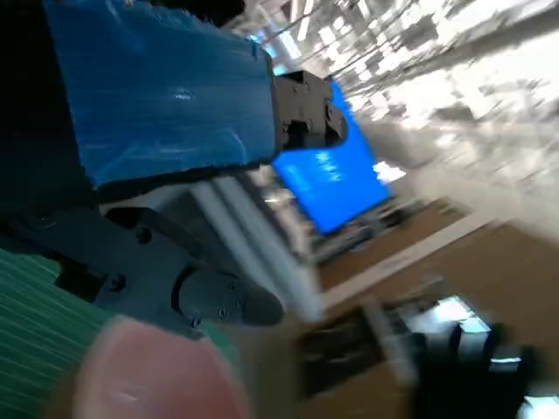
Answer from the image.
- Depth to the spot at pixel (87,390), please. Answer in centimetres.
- Somewhere near 20.2 centimetres.
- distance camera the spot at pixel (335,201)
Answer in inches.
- Depth: 59.3 inches.
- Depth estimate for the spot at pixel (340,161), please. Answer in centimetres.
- That's 146.4 centimetres.
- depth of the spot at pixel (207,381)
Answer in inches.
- Roughly 13.5 inches from the viewpoint.
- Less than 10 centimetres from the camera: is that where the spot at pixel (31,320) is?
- No
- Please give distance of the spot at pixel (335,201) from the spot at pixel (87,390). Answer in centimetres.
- I'd say 136.4 centimetres.
